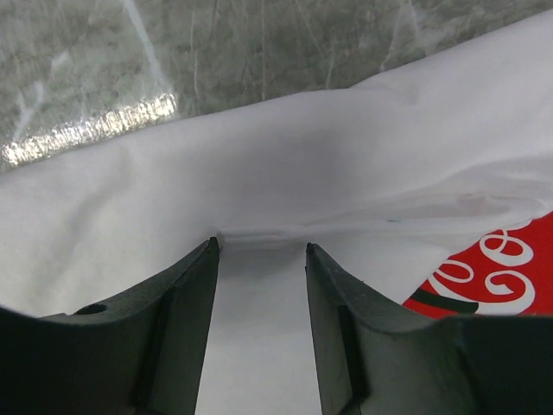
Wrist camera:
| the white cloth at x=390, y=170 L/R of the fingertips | right |
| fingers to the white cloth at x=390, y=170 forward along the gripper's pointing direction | 1.3in |
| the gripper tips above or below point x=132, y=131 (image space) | below |
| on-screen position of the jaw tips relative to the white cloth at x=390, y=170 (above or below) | below |
